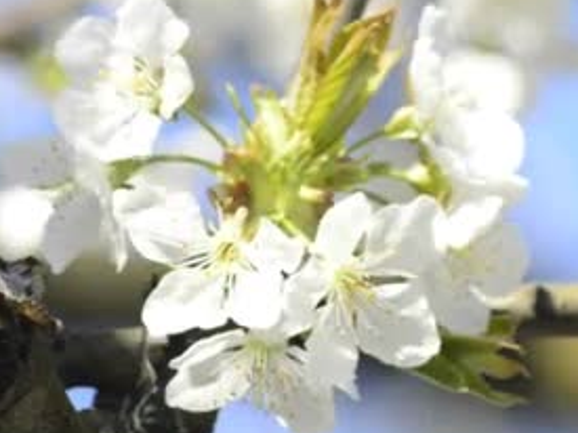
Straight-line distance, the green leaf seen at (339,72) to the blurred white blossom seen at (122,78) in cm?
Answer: 3.5cm
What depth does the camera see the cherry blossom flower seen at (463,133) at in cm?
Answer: 53.4cm
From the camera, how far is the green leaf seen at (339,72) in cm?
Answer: 52.6cm
